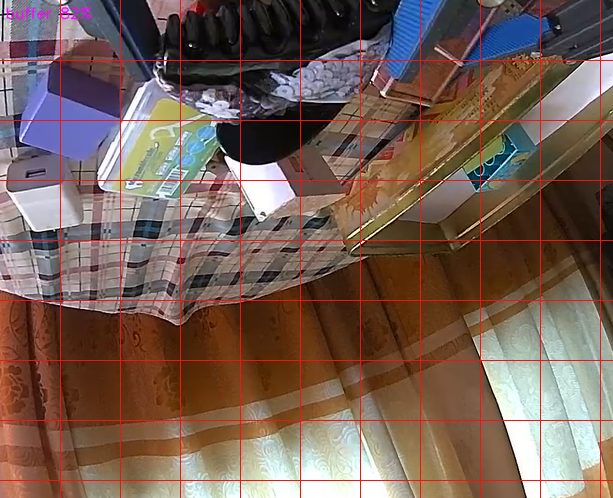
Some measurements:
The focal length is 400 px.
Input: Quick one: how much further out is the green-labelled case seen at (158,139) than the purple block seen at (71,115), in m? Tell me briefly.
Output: Roughly 0.029 m farther from the camera.
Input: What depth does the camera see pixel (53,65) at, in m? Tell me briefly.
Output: I'd estimate 0.131 m.
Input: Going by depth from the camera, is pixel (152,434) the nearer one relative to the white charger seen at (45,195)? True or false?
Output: false
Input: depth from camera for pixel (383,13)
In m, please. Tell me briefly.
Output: Its depth is about 0.098 m.
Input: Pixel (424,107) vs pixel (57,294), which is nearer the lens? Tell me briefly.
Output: The closer one is pixel (424,107).
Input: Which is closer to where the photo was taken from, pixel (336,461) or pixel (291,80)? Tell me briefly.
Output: Looks like pixel (291,80).
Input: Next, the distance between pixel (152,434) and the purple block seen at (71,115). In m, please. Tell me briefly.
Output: 0.609 m
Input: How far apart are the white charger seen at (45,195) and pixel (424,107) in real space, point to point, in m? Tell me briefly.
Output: About 0.258 m.
